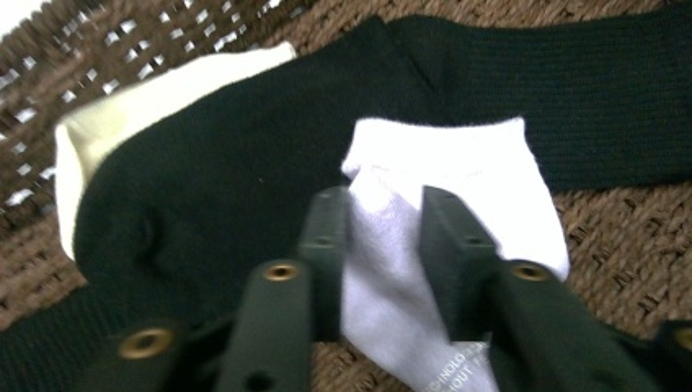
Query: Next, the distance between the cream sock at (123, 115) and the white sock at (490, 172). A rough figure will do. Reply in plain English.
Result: Measured point to point, the cream sock at (123, 115) and the white sock at (490, 172) are 5in apart.
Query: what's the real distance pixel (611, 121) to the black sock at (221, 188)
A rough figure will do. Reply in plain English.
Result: In the real scene, pixel (611, 121) and the black sock at (221, 188) are separated by 6in, point to point.
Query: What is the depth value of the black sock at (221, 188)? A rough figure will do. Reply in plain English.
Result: Seen from the camera, the black sock at (221, 188) lies at a depth of 5in.
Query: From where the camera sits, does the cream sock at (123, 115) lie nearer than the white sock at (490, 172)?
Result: Nope
